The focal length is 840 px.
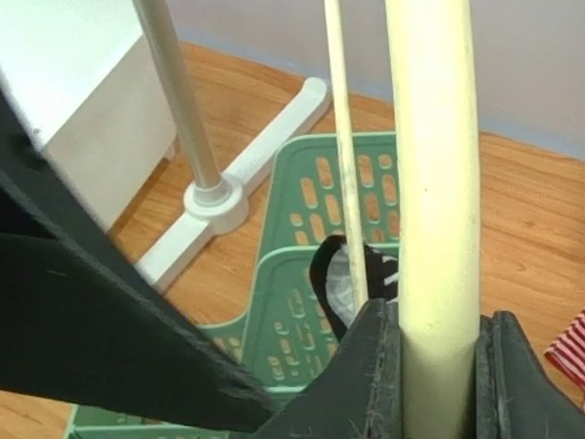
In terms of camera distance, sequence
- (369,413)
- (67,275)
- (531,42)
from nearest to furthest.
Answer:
1. (369,413)
2. (67,275)
3. (531,42)

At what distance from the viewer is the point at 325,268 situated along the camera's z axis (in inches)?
16.17

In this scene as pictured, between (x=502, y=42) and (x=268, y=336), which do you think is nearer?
(x=268, y=336)

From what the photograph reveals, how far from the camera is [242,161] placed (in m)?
0.85

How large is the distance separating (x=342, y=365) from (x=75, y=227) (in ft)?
0.31

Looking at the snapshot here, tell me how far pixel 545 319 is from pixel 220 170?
0.33 m

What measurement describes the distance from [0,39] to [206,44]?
0.725 feet

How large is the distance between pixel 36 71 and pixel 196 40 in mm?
190

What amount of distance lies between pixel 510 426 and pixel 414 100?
5.4 centimetres

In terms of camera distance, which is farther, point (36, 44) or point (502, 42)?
point (36, 44)

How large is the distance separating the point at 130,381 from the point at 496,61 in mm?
656

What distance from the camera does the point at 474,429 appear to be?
12.2 centimetres

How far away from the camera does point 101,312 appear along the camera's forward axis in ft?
0.62

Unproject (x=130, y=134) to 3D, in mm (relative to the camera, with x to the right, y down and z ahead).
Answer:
(-141, -77, 796)

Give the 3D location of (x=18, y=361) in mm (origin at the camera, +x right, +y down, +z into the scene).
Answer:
(-61, 33, 206)

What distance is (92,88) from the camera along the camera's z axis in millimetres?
723

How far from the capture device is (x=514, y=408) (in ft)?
0.30

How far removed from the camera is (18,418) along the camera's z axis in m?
0.72

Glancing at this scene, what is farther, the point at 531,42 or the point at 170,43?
the point at 531,42

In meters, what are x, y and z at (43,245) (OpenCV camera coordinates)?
(-0.050, 0.005, 0.186)

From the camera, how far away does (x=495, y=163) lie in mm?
814

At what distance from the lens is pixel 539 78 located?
767mm

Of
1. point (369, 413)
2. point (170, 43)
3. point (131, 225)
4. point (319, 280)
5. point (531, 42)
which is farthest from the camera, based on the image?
point (131, 225)
